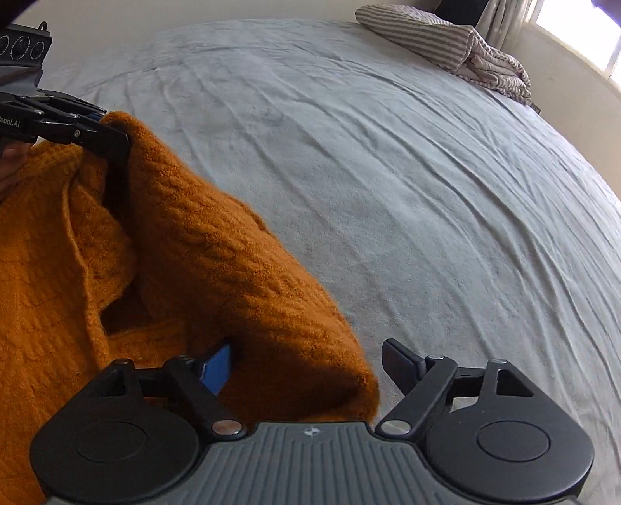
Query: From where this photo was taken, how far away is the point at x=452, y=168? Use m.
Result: Roughly 0.320 metres from the viewpoint.
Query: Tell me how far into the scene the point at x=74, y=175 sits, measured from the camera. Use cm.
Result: Approximately 13.1 centimetres.
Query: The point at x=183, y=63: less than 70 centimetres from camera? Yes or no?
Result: Yes
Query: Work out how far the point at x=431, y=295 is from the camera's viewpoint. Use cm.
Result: It's about 21.5 centimetres away.
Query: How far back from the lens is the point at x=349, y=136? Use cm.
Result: Somewhere near 31.3 centimetres.
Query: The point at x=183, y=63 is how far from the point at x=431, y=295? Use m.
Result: That's roughly 0.571 metres.
